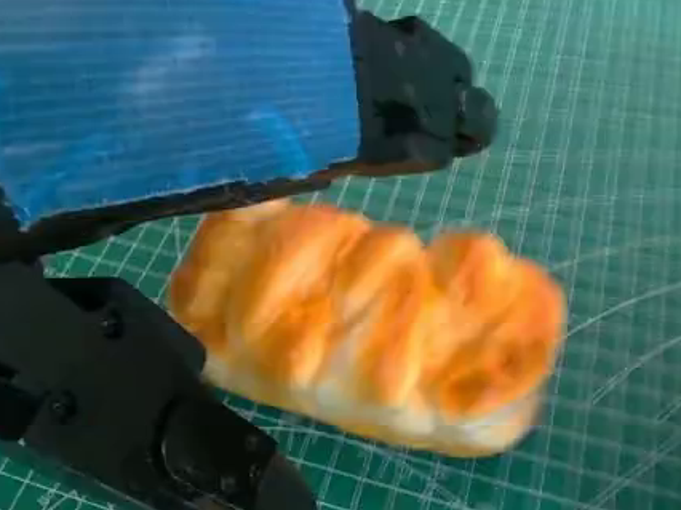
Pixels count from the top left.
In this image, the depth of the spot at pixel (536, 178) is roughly 231 millimetres.
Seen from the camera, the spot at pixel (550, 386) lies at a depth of 185 millimetres.
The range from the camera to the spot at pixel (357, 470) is 177 millimetres.
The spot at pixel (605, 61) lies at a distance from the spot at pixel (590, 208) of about 81 millimetres.
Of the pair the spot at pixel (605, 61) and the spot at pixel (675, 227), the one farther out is the spot at pixel (605, 61).
